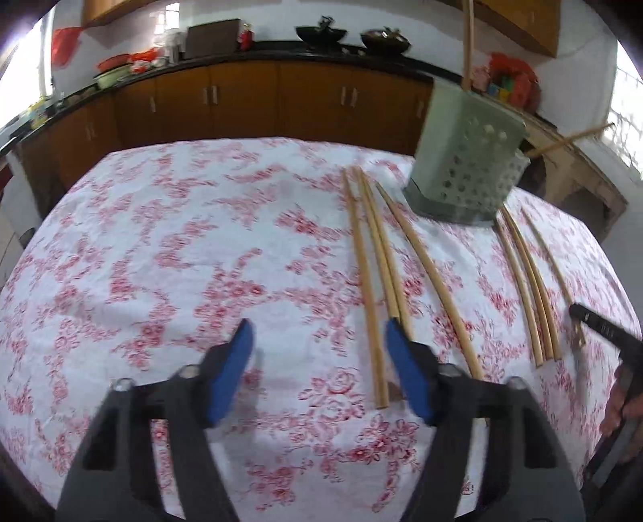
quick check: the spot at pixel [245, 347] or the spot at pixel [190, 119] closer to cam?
the spot at pixel [245, 347]

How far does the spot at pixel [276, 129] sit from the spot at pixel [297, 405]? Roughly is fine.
142 centimeters

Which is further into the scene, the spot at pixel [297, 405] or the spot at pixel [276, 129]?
the spot at pixel [276, 129]

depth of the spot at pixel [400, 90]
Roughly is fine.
105 centimeters

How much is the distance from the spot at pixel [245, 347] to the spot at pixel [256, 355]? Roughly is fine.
4 centimeters

